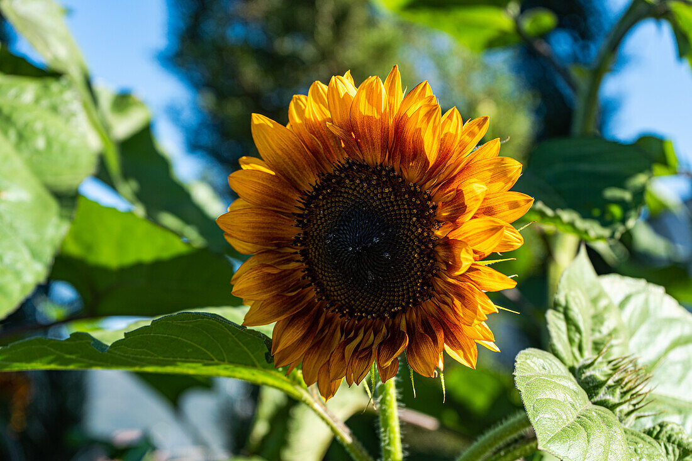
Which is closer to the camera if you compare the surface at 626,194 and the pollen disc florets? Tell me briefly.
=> Looks like the pollen disc florets.
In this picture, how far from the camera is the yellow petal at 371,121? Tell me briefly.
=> Approximately 33.0 centimetres.
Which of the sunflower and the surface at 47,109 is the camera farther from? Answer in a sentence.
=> The surface at 47,109 is deeper.
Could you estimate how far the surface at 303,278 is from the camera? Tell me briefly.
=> Roughly 36.4 centimetres.
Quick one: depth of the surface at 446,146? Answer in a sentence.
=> It's 32.2 centimetres away.
